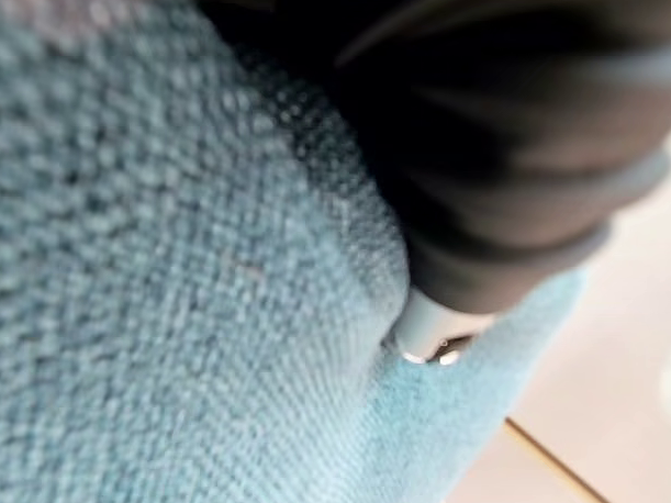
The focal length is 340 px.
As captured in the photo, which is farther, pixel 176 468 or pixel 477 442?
pixel 477 442

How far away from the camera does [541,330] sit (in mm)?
127

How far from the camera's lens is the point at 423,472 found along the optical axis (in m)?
0.124

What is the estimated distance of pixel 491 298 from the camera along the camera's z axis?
0.072 meters

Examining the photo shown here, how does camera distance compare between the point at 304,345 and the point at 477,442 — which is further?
the point at 477,442

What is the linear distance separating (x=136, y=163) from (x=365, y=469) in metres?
0.100

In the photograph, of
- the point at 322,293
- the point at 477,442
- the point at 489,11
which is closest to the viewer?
the point at 489,11

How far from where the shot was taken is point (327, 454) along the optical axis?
8.7 centimetres

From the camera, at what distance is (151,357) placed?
0.056 m

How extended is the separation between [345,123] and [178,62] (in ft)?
0.089

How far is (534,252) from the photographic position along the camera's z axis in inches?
2.55

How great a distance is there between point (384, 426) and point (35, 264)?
0.093 meters

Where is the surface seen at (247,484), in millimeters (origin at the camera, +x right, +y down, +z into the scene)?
(-19, 51, 73)

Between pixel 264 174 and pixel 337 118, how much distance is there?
1.7 centimetres

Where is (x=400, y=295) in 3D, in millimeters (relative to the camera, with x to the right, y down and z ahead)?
(15, 10, 78)

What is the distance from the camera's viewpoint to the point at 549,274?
0.068m

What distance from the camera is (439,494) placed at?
14.5cm

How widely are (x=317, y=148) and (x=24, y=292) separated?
0.155 ft

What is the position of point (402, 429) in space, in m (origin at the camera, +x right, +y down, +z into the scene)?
(0.022, 0.058, 0.107)

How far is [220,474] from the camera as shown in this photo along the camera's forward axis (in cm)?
6.8

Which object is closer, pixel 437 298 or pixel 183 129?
pixel 183 129

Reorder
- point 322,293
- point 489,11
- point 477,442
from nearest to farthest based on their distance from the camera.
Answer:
1. point 489,11
2. point 322,293
3. point 477,442

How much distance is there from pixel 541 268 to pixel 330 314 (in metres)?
0.043
